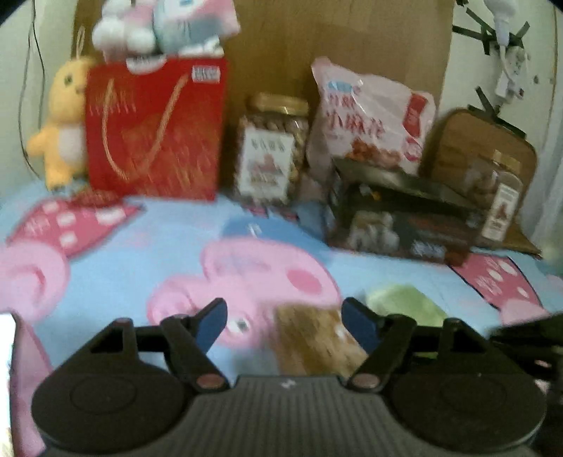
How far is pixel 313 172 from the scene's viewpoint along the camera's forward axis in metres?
0.402

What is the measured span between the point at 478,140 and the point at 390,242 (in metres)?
0.383

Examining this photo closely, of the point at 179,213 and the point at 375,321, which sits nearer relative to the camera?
the point at 375,321

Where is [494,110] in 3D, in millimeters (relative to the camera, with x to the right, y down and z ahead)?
(461, -293, 392)

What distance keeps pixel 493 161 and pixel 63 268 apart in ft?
1.939

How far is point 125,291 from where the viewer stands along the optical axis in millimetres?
180

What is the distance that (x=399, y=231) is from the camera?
27.8 centimetres

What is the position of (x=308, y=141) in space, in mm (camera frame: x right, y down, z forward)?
(32, -157, 392)

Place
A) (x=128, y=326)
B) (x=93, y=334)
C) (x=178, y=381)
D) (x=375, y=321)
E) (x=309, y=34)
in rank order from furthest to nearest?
(x=309, y=34) > (x=93, y=334) > (x=375, y=321) > (x=128, y=326) > (x=178, y=381)

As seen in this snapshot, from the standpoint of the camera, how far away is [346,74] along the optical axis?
13.75 inches

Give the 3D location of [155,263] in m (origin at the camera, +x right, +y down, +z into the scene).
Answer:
(-0.121, 0.020, 0.217)

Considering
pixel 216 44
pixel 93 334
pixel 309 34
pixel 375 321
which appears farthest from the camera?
pixel 309 34

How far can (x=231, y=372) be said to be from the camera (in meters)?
0.143

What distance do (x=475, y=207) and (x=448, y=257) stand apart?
0.076 meters

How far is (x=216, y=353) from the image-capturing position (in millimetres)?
155

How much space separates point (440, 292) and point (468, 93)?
1.437 ft

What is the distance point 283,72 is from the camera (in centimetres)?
36.9

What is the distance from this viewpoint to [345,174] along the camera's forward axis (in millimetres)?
266

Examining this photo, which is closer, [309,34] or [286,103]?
[286,103]

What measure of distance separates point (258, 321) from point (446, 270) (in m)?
0.248

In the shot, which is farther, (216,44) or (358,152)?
(358,152)

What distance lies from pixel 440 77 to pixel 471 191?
23.0 cm

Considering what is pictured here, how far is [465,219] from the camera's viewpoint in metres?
0.268
